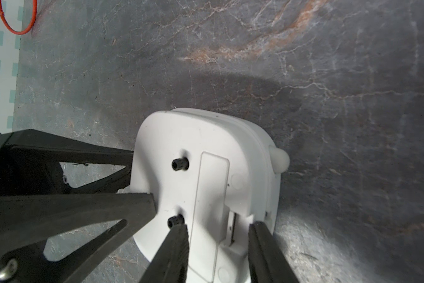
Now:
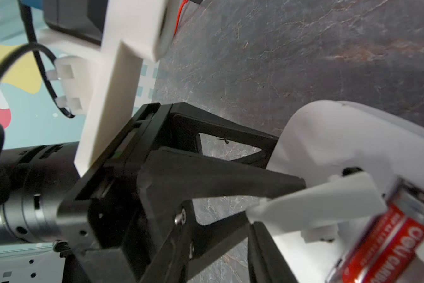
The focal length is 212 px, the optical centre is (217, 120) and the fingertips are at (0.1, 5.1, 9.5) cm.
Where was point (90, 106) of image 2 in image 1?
out of view
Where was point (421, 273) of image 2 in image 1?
[233, 217]
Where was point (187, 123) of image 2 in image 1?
[31, 154]
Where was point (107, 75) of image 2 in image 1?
out of view
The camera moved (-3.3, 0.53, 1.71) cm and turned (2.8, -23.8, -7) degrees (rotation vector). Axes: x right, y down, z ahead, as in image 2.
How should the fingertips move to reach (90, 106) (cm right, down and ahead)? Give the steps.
Match in image 1: out of view, so can't triangulate
Depth ~ 9.7 cm
Right of the camera = (x - centre x) * depth / focal length = (90 - 217) * 9.7 / 212 = -5.8 cm
Down from the camera = (y - centre y) * depth / focal length = (106 - 120) * 9.7 / 212 = -0.6 cm
Offset = (right, down, depth) - fingertips = (-5.8, -0.6, 9.7) - (0.1, 5.1, 9.5) = (-5.9, -5.7, 0.2) cm
Would closing now pinch that exact spot? no
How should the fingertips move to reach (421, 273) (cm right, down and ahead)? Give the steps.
Match in image 1: (233, 217)
Lens distortion: small
With the camera's turn undone = (233, 217) rotated by (-2.8, 23.8, 7) degrees = (316, 250)
Disparity in x = 316 - 421 = -105 px
Pixels from centre = 316 - 217 = 99 px
Depth = (focal length * move right - pixels from centre * move ahead) / disparity = (212 * (-3.3) - 99 * 1.71) / (-105) = (-699.6 - 169.29) / (-105) = -868.89 / (-105) = 8.3 cm
Right of the camera ~ 8.0 cm
Down from the camera ~ 5.6 cm
Offset = (right, down, depth) - fingertips = (8.0, 5.6, 8.3) - (0.1, 5.1, 9.5) = (7.9, 0.5, -1.2) cm
Would closing now pinch that exact spot? no
